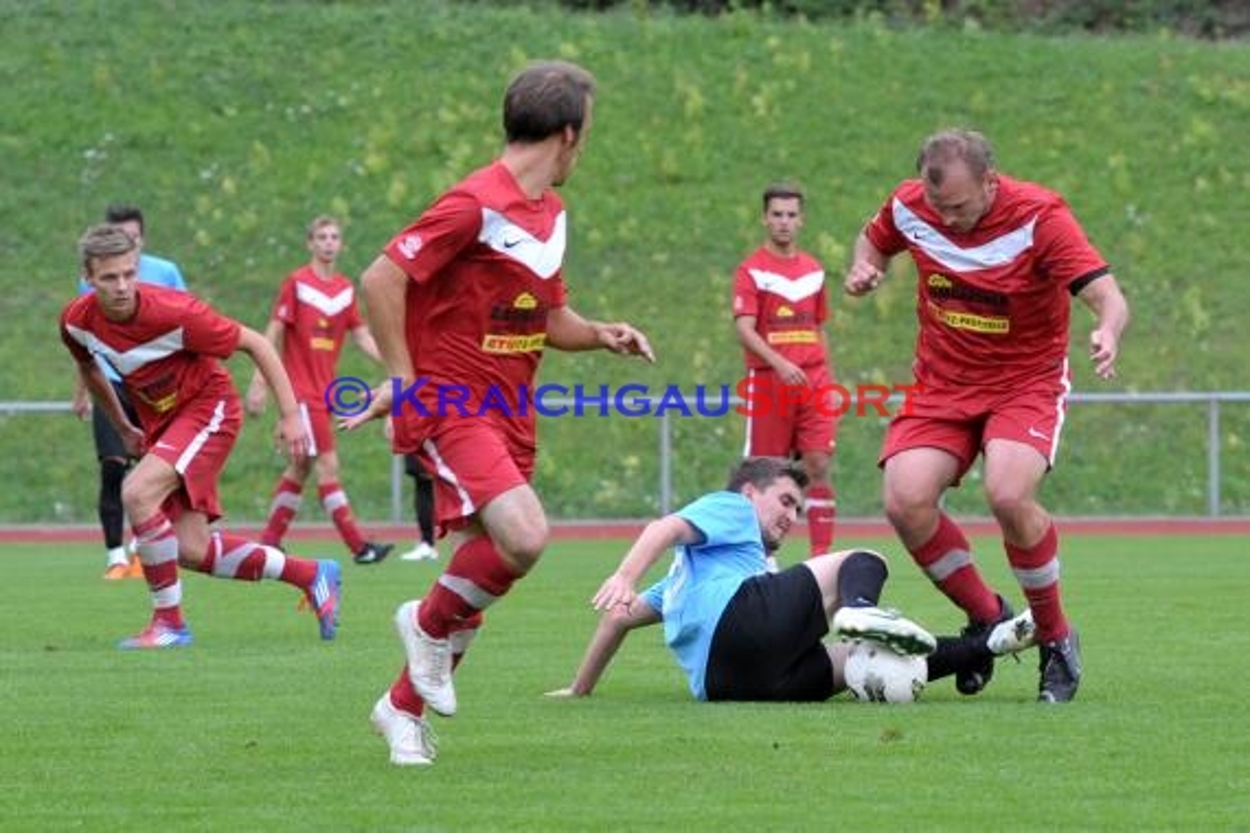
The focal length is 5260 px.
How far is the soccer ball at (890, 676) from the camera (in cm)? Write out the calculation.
Opposite edges: (843, 672), (928, 672)
Physical size ~ 29.3 cm
Apparent size = 928 - 843 = 85 px
Distance from the camera = focal length * physical size / apparent size = 5260 * 29.3 / 85 = 1813.2 cm
